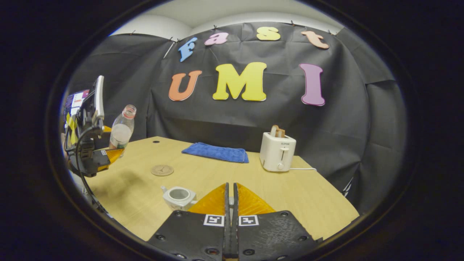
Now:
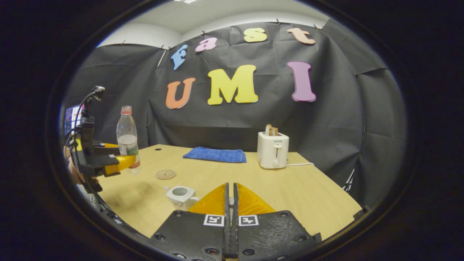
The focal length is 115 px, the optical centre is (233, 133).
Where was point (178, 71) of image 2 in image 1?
[184, 63]
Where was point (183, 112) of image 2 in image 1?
[186, 105]
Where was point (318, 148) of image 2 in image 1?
[320, 153]
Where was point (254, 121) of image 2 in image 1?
[259, 120]
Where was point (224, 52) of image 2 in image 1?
[235, 48]
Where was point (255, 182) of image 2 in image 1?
[258, 185]
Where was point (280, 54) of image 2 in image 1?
[292, 55]
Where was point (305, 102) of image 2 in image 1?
[314, 106]
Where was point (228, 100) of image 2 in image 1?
[234, 96]
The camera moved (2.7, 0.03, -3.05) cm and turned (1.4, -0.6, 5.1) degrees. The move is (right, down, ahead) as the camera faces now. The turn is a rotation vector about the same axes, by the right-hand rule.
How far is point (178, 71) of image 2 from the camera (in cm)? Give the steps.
In image 1: (184, 63)
Lens distortion: too large to triangulate
Estimated depth ~ 87.6 cm
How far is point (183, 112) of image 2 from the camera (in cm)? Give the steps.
In image 1: (186, 105)
Lens distortion: too large to triangulate
Estimated depth ~ 85.1 cm
